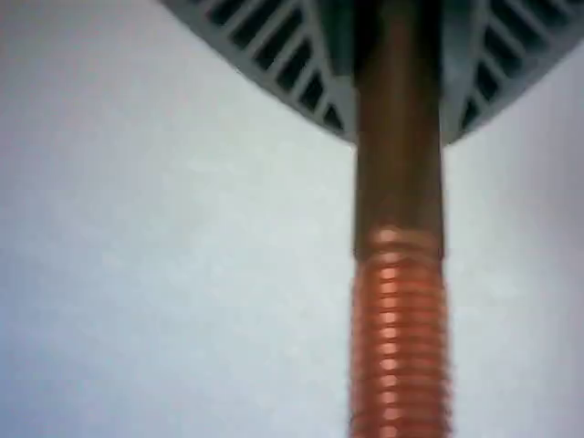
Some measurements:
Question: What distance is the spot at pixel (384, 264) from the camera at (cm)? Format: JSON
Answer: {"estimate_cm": 6.6}

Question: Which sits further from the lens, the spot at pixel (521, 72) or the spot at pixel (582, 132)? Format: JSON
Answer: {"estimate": "spot at pixel (582, 132)"}

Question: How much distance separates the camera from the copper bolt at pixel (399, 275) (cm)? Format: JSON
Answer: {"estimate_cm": 6.5}

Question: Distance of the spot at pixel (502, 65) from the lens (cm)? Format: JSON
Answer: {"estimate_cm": 7.0}

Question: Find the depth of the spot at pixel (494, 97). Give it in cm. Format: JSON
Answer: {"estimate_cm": 7.7}

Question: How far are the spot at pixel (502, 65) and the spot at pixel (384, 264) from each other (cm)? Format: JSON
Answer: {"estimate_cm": 3.9}

